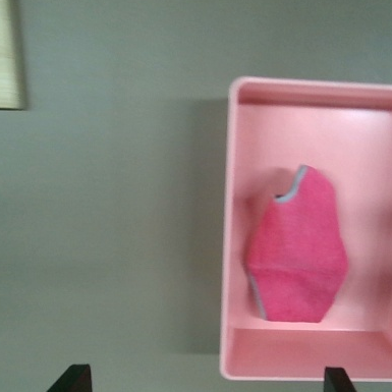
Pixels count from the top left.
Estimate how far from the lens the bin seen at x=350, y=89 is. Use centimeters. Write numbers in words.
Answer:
thirty-nine centimetres
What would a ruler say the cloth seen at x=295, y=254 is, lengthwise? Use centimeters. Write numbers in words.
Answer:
nineteen centimetres
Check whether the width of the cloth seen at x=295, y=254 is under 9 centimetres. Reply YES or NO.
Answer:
NO
